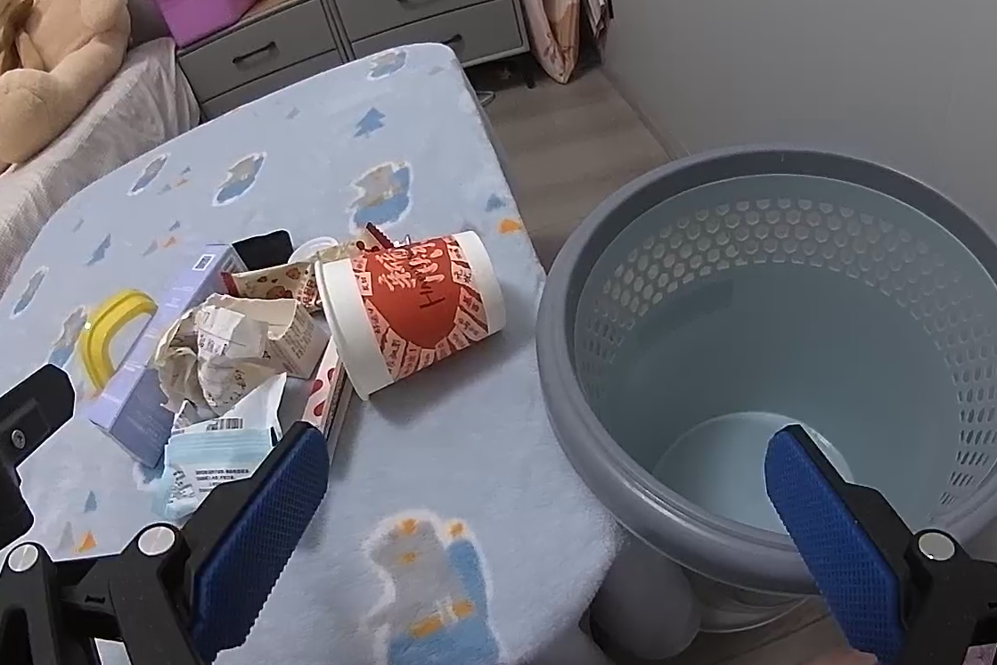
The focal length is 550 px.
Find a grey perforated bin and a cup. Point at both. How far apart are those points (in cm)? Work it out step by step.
Grey perforated bin: pixel (742, 294), depth ≈ 38.5 cm
Cup: pixel (405, 307), depth ≈ 23.6 cm
Offset in the image plane ≈ 20.6 cm
Depth offset = 38.5 - 23.6 = 14.9 cm
Distance = √(offset in the image plane² + depth offset²) = √(20.6² + 14.9²) = 25.4 cm
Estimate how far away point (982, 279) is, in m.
0.236
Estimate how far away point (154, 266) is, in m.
0.404
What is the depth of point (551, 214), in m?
1.096
